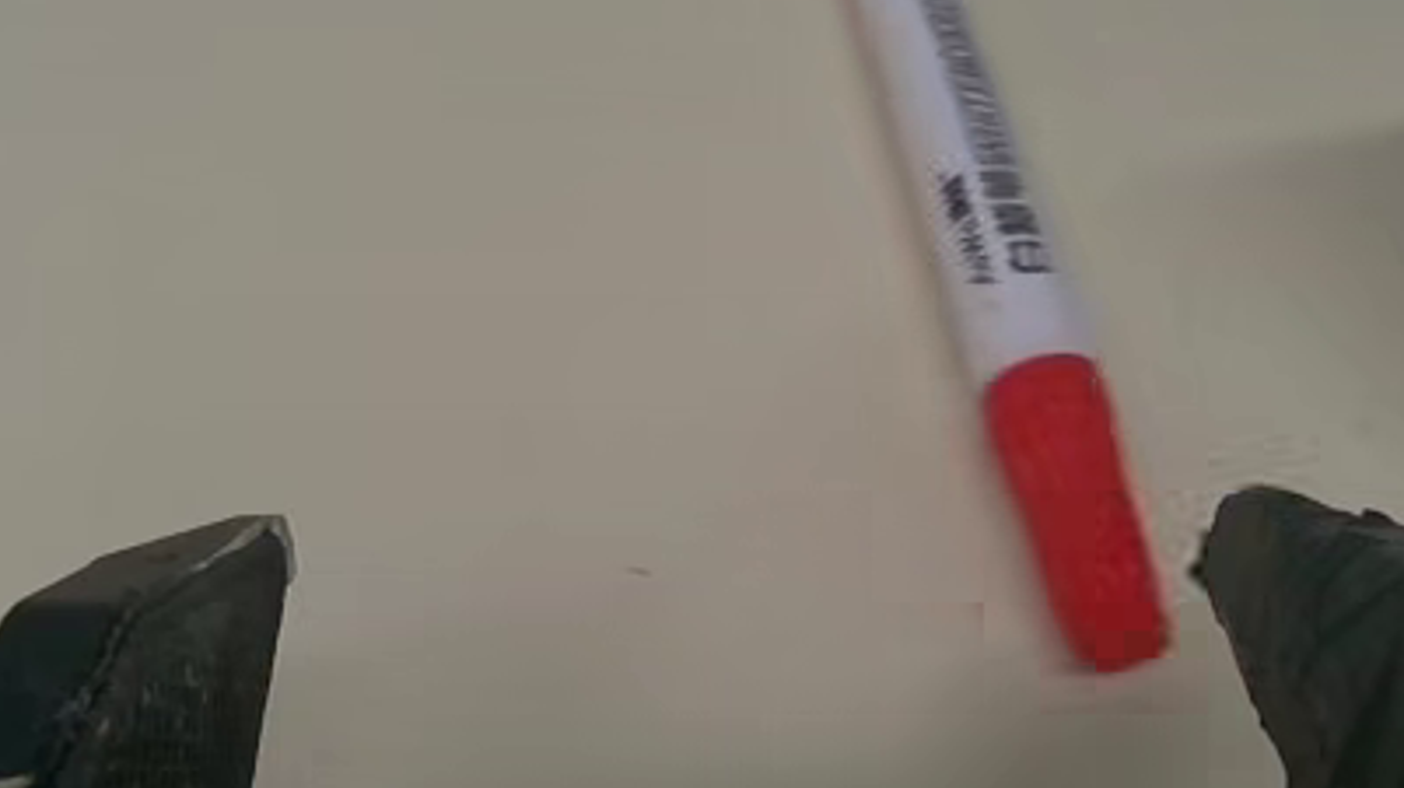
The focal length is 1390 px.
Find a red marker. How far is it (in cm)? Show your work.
Pixel: (1024, 337)
Edge pixels: (944, 281), (1047, 247)
Apparent size = √((1047 − 944)² + (281 − 247)²) = 108 px
Actual size ≈ 1.3 cm
Depth = focal length × actual size / apparent size = 1390 × 1.3 / 108 = 16.7 cm
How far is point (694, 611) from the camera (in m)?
0.138
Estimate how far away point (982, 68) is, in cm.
18.7
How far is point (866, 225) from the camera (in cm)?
17.5
